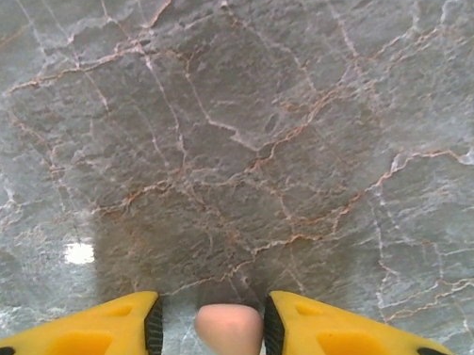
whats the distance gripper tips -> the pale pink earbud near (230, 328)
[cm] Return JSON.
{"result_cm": 0.9}
